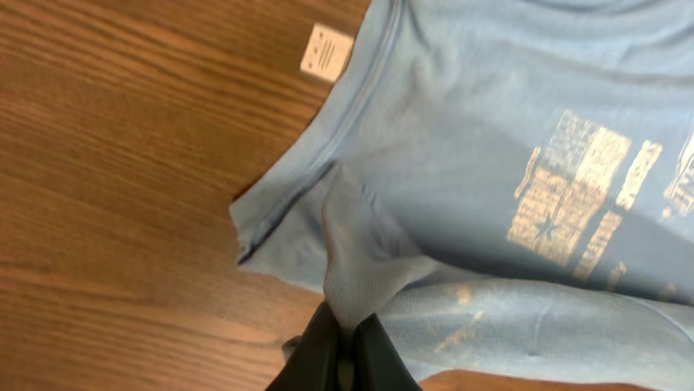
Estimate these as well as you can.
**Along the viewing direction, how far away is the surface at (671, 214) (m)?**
0.230 meters.

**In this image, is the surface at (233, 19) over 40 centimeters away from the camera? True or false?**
False.

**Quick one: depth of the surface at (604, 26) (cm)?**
20.2 centimeters.

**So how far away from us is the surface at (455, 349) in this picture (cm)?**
21.6 centimeters.

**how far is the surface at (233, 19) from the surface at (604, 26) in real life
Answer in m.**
0.213 meters.

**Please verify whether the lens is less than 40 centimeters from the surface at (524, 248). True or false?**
True.

